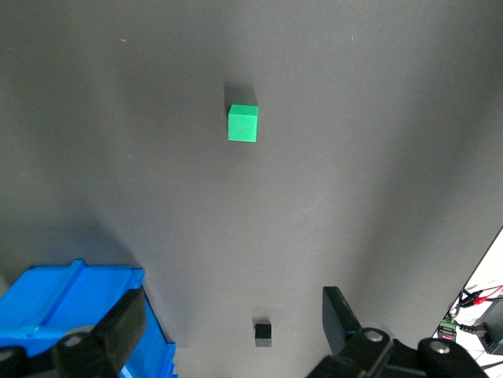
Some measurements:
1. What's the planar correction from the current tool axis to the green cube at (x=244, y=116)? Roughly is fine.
left 2 mm, up 136 mm
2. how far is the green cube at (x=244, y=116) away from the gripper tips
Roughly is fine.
258 mm
